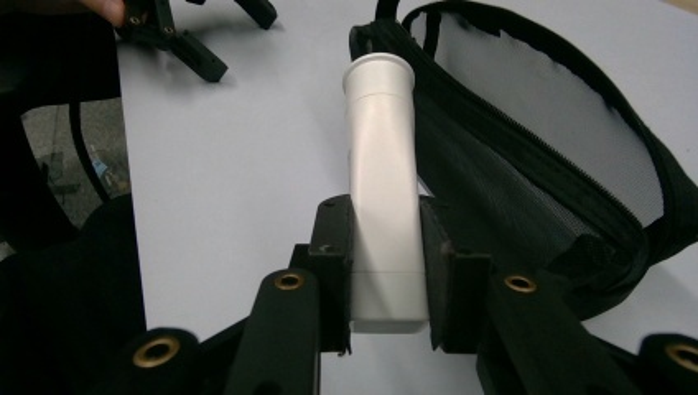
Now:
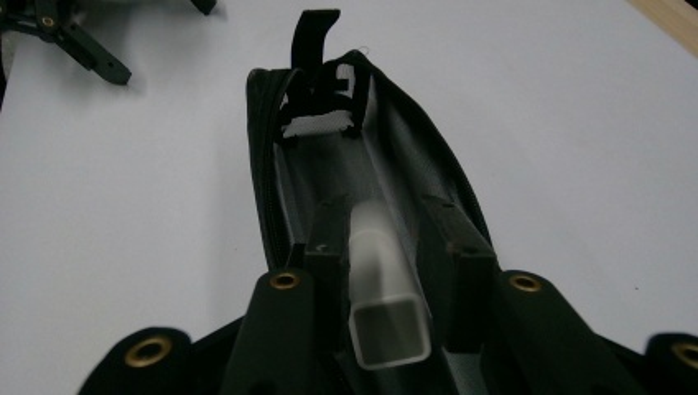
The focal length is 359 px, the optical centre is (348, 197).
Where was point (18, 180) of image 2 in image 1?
[154, 154]
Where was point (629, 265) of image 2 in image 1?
[677, 139]
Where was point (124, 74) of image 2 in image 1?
[222, 69]
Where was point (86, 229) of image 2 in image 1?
[223, 177]
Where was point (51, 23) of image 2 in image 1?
[171, 31]
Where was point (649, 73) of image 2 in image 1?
[639, 19]
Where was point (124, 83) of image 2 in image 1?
[217, 80]
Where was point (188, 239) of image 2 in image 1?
[312, 172]
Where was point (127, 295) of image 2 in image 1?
[276, 215]
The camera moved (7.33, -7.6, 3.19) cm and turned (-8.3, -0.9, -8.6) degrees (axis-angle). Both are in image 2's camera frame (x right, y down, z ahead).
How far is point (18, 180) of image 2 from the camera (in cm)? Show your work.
In image 1: (154, 154)
Lens distortion: small
Without the rotation = (154, 154) rotated by (8.3, 0.9, 8.6) degrees = (167, 71)
Parallax in x = 167 - 18 = 149 px
Pixels from centre = 167 - 348 = -181 px
Depth = (focal length · move right - pixels from centre · move ahead) / parallax = (359 · 7.33 - (-181) · 3.19) / 149 = (2631.47 - (-577.39)) / 149 = 3208.86 / 149 = 21.5 cm
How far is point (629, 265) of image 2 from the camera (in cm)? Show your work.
In image 1: (677, 139)
Lens distortion: small
Without the rotation = (677, 139) rotated by (8.3, 0.9, 8.6) degrees = (705, 136)
Parallax in y = 136 - 265 = -129 px
Pixels from centre = 136 - 197 = -61 px
Depth = (focal length · move down - pixels from centre · move ahead) / parallax = (359 · (-7.6) - (-61) · 3.19) / (-129) = (-2728.4 - (-194.59)) / (-129) = -2533.81 / (-129) = 19.6 cm
